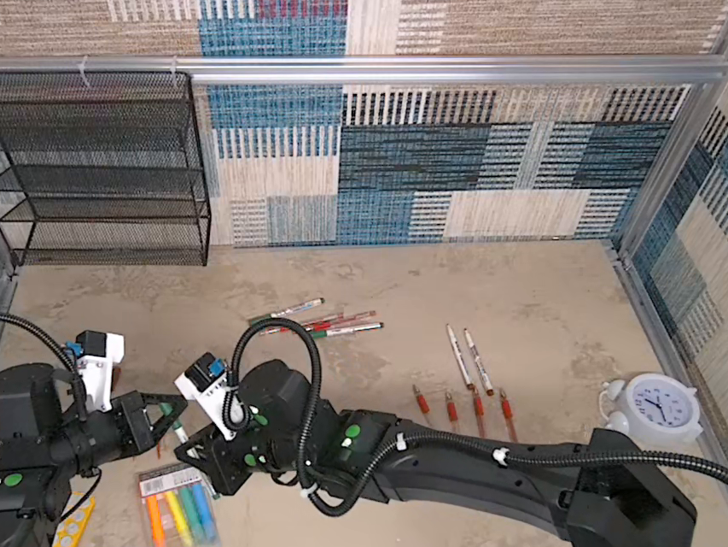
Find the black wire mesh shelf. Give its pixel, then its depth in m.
(74, 168), 1.113 m
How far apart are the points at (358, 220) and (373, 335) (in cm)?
24.5
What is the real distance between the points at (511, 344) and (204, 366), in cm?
60.9
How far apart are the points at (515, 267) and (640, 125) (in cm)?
30.7
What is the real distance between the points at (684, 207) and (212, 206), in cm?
80.3
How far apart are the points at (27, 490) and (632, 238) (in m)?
1.133
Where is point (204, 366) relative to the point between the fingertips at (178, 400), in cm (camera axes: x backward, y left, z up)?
9.0, -4.4, 4.9
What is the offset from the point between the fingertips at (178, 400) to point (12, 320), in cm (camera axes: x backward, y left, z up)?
11.5, 15.3, 9.8
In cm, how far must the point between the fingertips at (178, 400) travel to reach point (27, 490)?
24.4
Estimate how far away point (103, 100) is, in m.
1.012
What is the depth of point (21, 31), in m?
0.922
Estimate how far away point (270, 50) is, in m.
0.956
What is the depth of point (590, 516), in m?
0.458
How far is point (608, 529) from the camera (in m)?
0.456
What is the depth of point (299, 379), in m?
0.627
